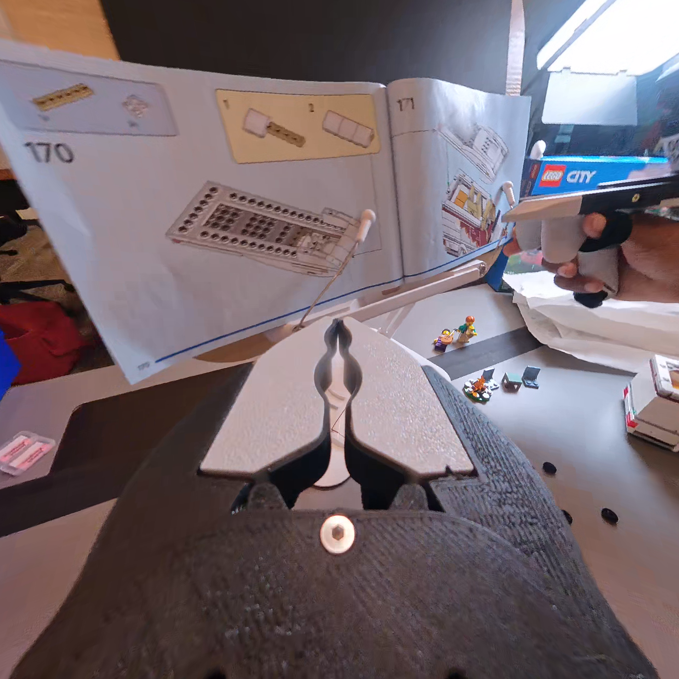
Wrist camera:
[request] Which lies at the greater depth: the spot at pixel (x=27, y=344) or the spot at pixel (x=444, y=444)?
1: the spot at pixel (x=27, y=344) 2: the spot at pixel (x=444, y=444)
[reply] 1: the spot at pixel (x=27, y=344)
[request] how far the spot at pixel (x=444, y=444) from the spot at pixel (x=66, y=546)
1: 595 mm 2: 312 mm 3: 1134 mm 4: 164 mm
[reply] 2: 312 mm
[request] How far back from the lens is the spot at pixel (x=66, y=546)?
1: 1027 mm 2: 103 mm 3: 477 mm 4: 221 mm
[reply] 4: 221 mm
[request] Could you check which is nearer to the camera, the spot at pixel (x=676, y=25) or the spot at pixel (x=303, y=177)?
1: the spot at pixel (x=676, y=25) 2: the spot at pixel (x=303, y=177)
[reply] 2: the spot at pixel (x=303, y=177)
